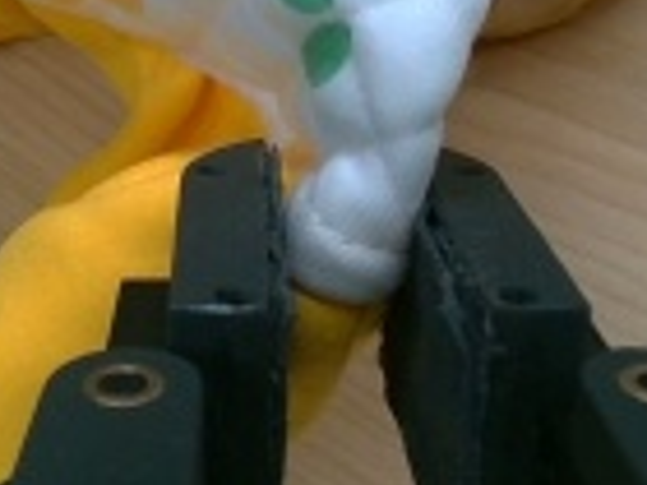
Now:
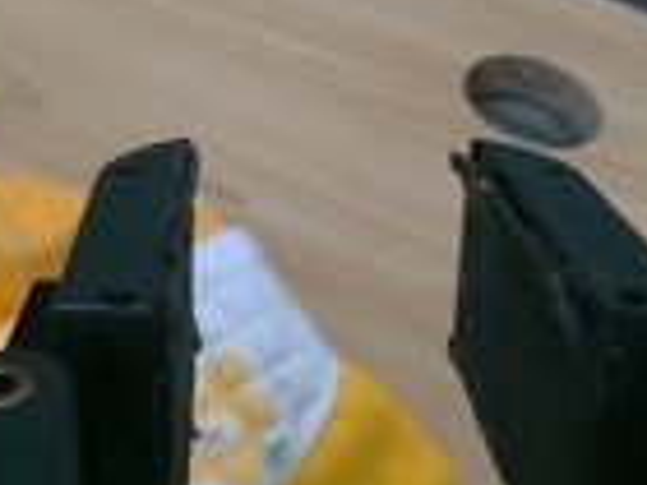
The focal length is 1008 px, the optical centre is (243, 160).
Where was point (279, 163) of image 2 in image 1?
out of view
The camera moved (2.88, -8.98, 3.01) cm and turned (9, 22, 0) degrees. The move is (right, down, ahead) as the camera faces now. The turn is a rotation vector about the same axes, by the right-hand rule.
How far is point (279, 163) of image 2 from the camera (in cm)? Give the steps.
Match in image 1: out of view, so can't triangulate
Depth by eye: about 30.9 cm
